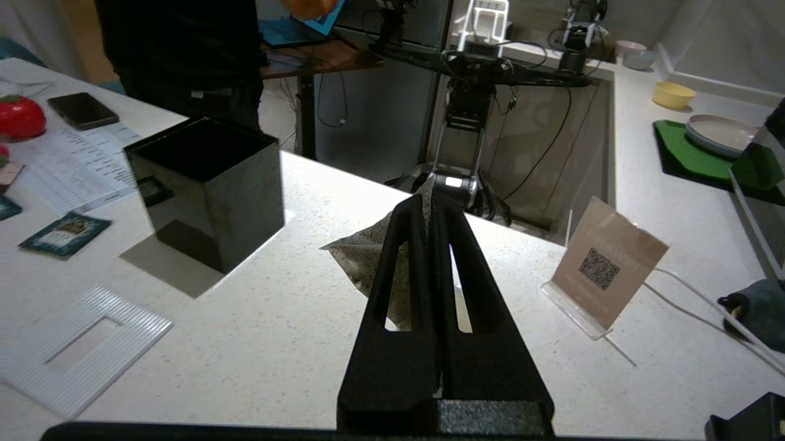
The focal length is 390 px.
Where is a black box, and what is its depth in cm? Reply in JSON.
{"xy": [205, 164], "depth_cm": 57.8}
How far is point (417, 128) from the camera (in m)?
1.563
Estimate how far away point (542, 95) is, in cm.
137.4
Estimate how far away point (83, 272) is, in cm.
52.2
